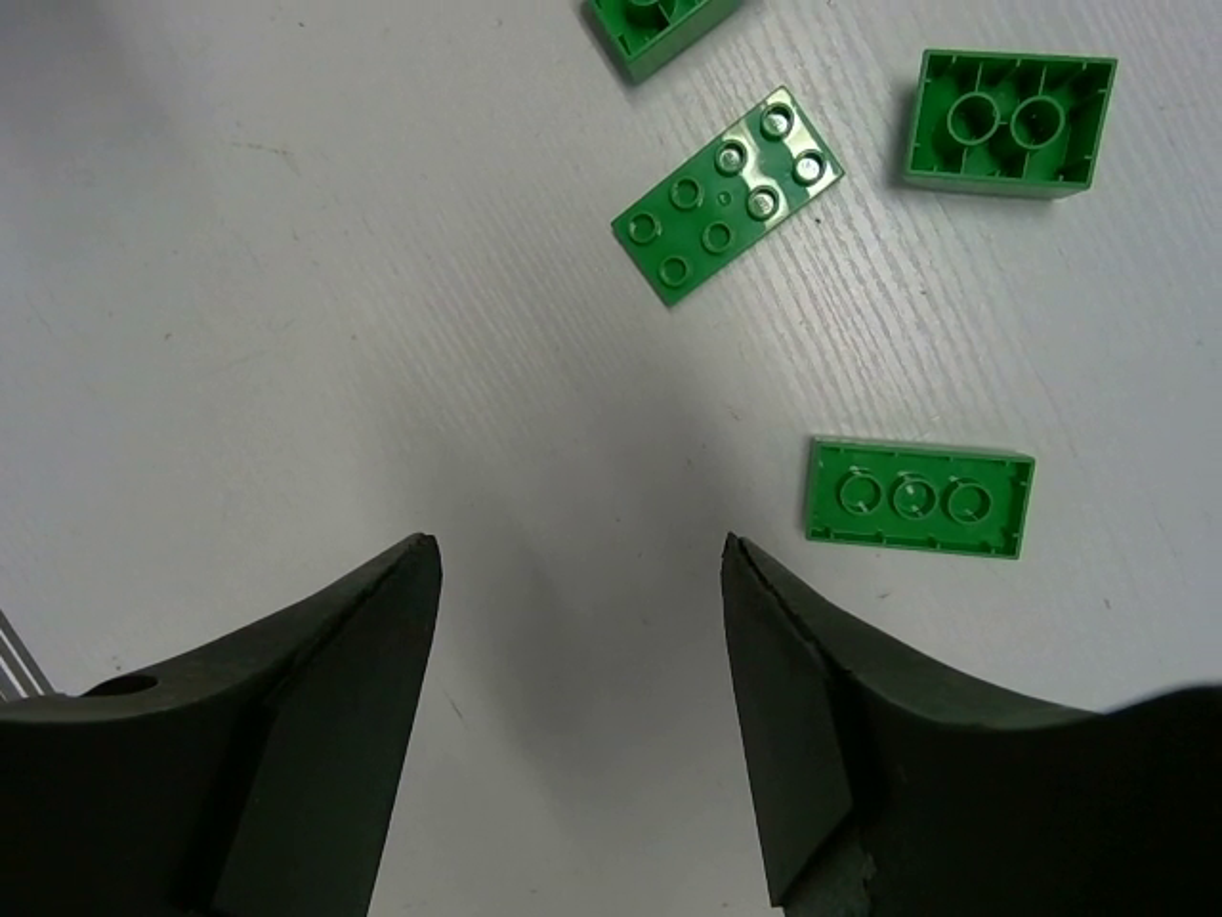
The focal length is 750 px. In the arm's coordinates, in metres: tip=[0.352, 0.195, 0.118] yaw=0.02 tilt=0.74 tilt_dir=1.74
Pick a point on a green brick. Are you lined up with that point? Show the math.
Green brick: at (770, 163)
Going straight down, the gripper lands at: (635, 470)
Offset right in the picture ≈ 0.040 m
Offset up in the picture ≈ 0.094 m
Picture right, in the arm's axes = (cos(yaw), sin(yaw)) = (cos(0.02), sin(0.02)) = (1.000, 0.020)
Picture up, in the arm's axes = (-sin(yaw), cos(yaw)) = (-0.020, 1.000)
Move = offset right × picture right + offset up × picture up = 0.040 × (1.000, 0.020) + 0.094 × (-0.020, 1.000) = (0.038, 0.095) m
Target = tip + move = (0.352, 0.195) + (0.038, 0.095) = (0.390, 0.290) m
Distance to move = √(0.038² + 0.095²) = 0.102 m
Lined up (within 0.02 m)? 0.102 ≥ 0.02, so no
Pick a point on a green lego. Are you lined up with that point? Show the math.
Green lego: at (1003, 123)
Going straight down, the gripper lands at: (635, 470)
Offset right in the picture ≈ 0.100 m
Offset up in the picture ≈ 0.101 m
Picture right, in the arm's axes = (cos(yaw), sin(yaw)) = (cos(0.02), sin(0.02)) = (1.000, 0.020)
Picture up, in the arm's axes = (-sin(yaw), cos(yaw)) = (-0.020, 1.000)
Move = offset right × picture right + offset up × picture up = 0.100 × (1.000, 0.020) + 0.101 × (-0.020, 1.000) = (0.098, 0.103) m
Target = tip + move = (0.352, 0.195) + (0.098, 0.103) = (0.450, 0.298) m
Distance to move = √(0.098² + 0.103²) = 0.142 m
Lined up (within 0.02 m)? 0.142 ≥ 0.02, so no
